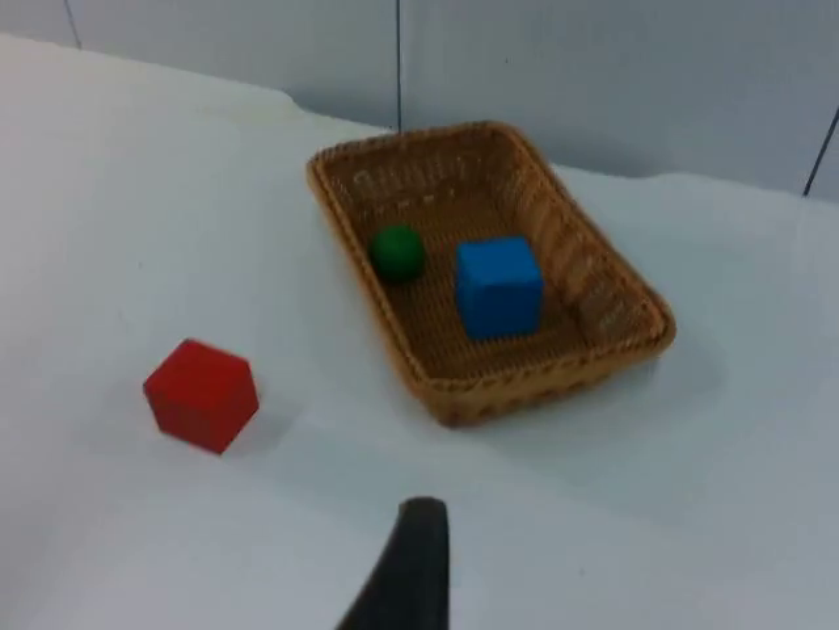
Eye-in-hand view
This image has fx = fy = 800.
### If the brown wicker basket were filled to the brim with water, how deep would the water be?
55 mm

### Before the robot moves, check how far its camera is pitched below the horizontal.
44 degrees

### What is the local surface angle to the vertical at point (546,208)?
18 degrees

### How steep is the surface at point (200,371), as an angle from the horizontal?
1 degree

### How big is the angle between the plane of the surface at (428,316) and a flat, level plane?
0 degrees

